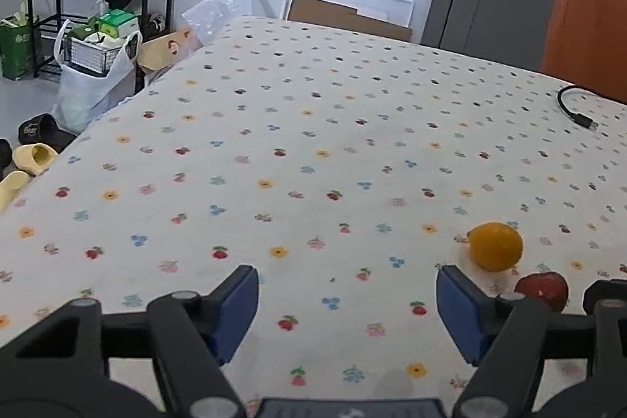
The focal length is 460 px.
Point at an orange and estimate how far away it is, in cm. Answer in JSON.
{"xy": [494, 242], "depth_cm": 21.2}
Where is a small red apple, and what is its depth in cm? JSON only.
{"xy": [549, 287], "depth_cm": 19.0}
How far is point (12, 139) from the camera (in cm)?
134.2
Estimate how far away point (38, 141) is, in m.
1.306
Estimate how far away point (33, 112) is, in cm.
149.6
